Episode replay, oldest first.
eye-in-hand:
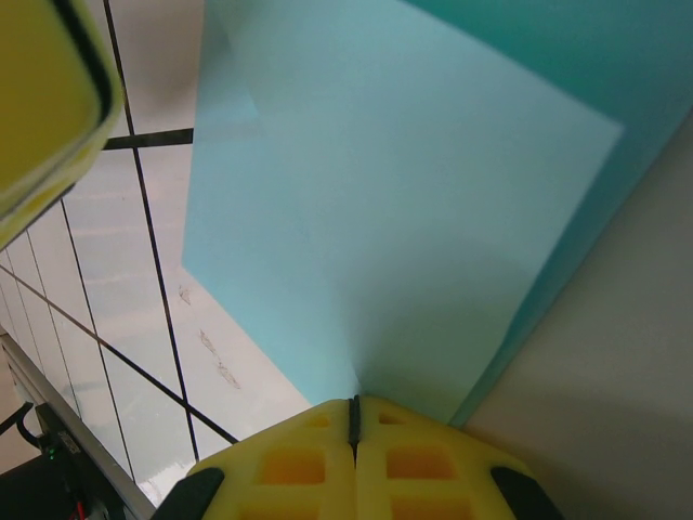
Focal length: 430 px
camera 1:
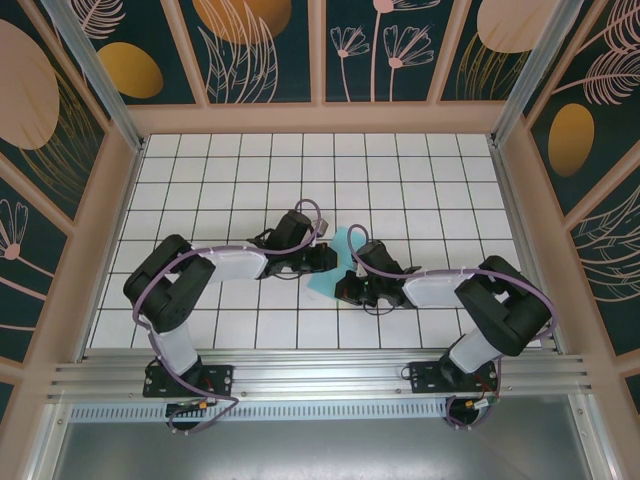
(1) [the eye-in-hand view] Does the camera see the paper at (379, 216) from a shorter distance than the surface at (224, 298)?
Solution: yes
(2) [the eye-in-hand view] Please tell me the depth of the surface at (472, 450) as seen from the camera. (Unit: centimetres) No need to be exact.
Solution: 7 centimetres
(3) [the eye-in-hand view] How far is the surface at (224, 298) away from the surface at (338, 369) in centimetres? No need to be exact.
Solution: 5 centimetres
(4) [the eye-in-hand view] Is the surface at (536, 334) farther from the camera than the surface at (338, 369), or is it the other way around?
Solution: the surface at (338, 369)
